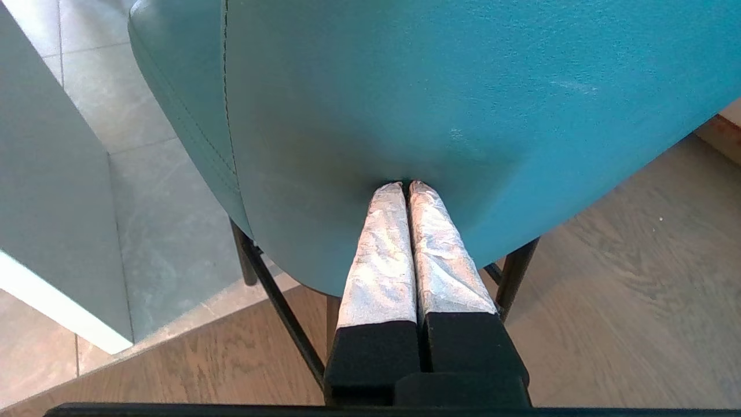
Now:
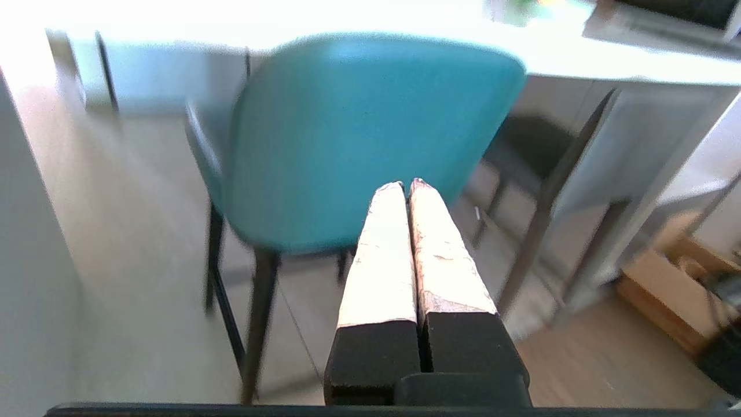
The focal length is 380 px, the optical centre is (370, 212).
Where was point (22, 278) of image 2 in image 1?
[25, 127]
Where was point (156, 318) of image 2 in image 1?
[183, 180]
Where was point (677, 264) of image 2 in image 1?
out of view
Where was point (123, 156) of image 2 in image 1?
[127, 32]
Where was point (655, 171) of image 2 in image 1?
out of view
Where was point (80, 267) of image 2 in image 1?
[106, 141]
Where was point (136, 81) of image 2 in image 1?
out of view
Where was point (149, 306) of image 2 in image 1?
[175, 170]
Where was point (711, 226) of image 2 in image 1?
out of view
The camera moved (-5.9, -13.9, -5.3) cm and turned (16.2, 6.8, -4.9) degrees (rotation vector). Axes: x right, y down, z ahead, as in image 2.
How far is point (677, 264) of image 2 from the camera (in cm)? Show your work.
Same point in image 1: out of view, so can't triangulate
Depth ≈ 144.7 cm
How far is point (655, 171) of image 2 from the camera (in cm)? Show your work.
Same point in image 1: out of view, so can't triangulate
Depth ≈ 90.4 cm
